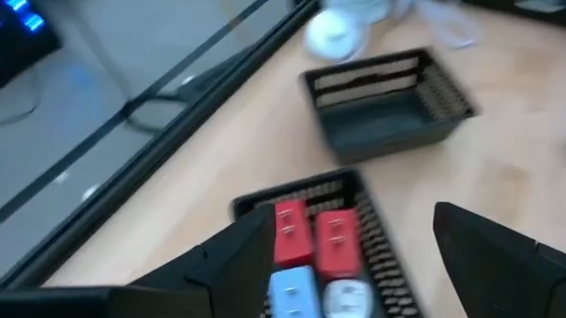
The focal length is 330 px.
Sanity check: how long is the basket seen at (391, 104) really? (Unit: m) Roughly 0.156 meters at its longest.
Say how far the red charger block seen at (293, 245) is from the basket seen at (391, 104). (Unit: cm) 22.6 centimeters
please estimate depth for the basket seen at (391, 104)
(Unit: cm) 39.0 centimeters, roughly.
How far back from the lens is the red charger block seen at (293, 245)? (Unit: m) It's 0.235 meters away.
